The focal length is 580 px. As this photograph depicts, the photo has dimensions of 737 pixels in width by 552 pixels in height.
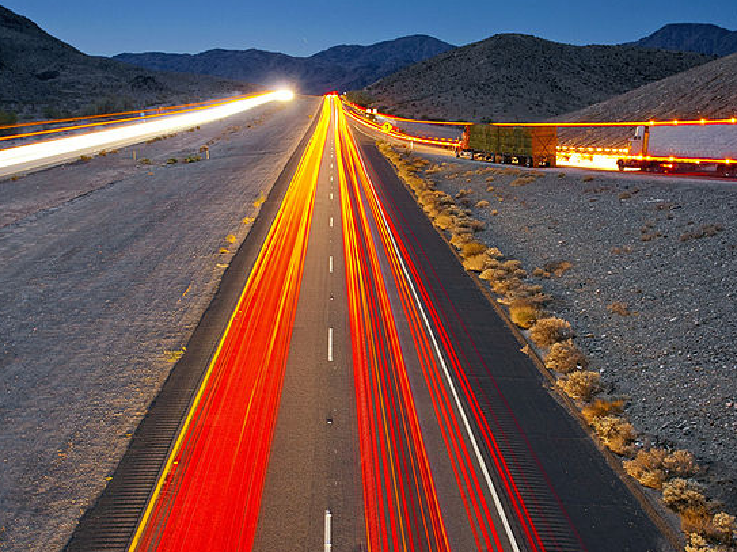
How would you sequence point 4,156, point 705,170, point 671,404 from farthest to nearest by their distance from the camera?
point 4,156
point 705,170
point 671,404

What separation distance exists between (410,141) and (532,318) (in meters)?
56.5

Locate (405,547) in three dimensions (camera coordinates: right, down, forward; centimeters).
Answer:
(67, 500, 1042)

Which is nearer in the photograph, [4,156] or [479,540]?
[479,540]

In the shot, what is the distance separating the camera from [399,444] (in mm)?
13702

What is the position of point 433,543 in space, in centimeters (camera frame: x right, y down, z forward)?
(121, 499, 1056)

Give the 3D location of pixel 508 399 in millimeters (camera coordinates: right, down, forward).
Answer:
(3859, 3421, 15855)

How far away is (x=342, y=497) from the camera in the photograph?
463 inches

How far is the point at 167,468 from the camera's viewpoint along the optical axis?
12.6 m

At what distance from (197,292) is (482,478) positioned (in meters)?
15.4

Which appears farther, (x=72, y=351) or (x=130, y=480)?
(x=72, y=351)

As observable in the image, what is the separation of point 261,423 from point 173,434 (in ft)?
7.00

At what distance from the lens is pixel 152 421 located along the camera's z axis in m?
14.5

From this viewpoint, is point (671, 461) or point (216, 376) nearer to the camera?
point (671, 461)

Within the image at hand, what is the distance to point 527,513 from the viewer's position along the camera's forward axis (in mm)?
11417

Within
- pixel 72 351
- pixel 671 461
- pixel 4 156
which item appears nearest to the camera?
pixel 671 461

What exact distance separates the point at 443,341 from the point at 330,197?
25795 mm

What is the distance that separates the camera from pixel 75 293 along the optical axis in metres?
23.9

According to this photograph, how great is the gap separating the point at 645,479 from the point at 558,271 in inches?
575

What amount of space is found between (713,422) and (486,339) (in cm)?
738

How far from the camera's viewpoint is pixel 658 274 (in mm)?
22605

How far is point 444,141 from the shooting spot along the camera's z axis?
2997 inches

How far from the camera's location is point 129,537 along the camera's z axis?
1055cm
